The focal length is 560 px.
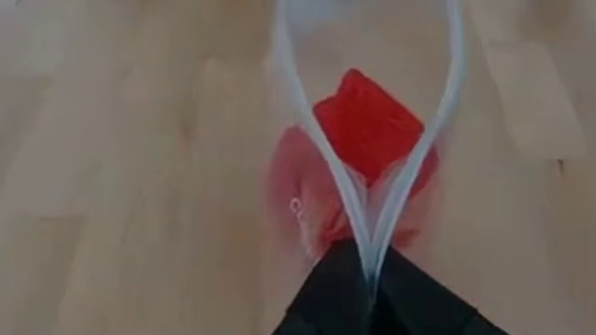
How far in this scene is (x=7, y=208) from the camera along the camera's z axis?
264mm

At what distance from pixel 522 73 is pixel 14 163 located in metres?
0.289

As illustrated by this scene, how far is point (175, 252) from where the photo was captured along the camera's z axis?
0.821 feet

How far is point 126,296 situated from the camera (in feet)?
0.774

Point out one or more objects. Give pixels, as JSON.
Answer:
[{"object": "bandage", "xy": [367, 125]}]

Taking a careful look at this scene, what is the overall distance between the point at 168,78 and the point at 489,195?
0.621ft

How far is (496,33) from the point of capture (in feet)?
1.193

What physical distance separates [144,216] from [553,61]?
0.263 meters

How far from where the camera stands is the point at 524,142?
11.81 inches

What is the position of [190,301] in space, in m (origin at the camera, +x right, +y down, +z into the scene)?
(-0.045, 0.056, 0.235)

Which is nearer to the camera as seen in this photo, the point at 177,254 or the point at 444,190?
the point at 177,254

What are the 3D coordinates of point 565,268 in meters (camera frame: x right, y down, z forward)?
(0.122, 0.046, 0.249)

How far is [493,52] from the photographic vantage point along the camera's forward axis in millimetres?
351

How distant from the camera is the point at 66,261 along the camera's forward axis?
0.807ft

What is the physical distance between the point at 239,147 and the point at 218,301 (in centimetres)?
8.7

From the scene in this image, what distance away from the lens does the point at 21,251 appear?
24.9cm

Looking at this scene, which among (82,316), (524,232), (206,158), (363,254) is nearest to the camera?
(363,254)

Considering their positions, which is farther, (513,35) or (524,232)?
(513,35)
